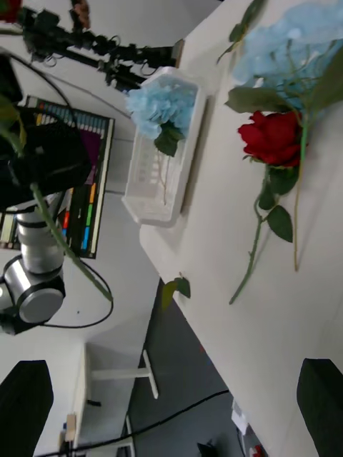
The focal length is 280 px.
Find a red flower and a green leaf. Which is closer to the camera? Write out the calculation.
Red flower: at (275, 138), depth ~ 33.8 cm
Green leaf: at (278, 219), depth ~ 38.5 cm
Compare the depths: 33.8 < 38.5
Closer to the camera: red flower
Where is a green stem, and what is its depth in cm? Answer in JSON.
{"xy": [43, 210], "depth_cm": 23.6}
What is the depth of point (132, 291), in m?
2.873
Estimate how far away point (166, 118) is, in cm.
65.9
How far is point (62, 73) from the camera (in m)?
2.028
